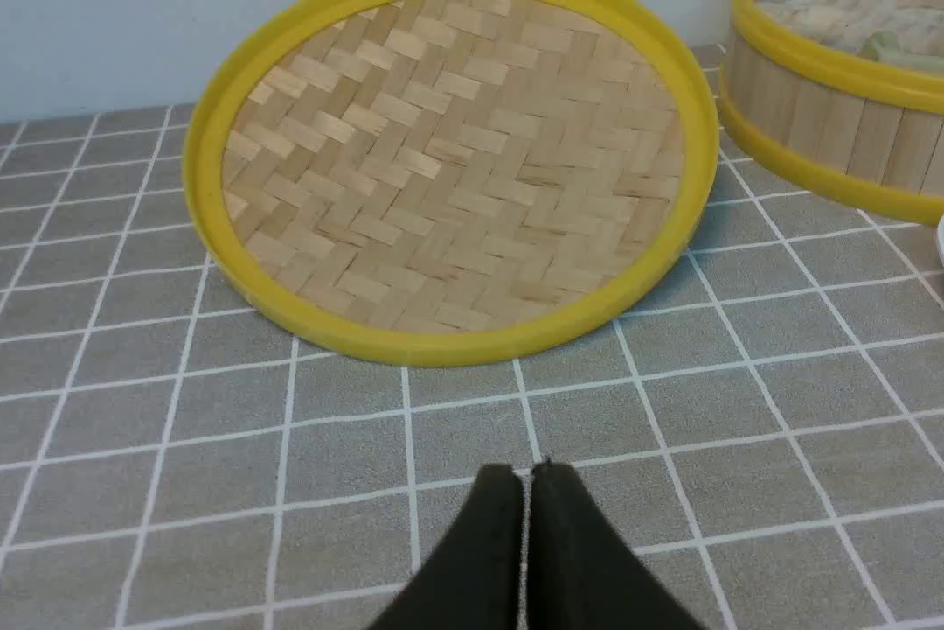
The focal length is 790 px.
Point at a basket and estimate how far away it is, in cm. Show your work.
Location: (855, 131)
Endpoints: (866, 211), (906, 69)
Apparent size = √((906 - 866)² + (211 - 69)²) = 148 px
Physical size ≈ 7.1 cm
Depth = focal length × physical size / apparent size = 790 × 7.1 / 148 = 37.9 cm
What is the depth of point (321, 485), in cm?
29.2
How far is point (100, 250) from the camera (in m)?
0.414
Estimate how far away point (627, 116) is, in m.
0.413
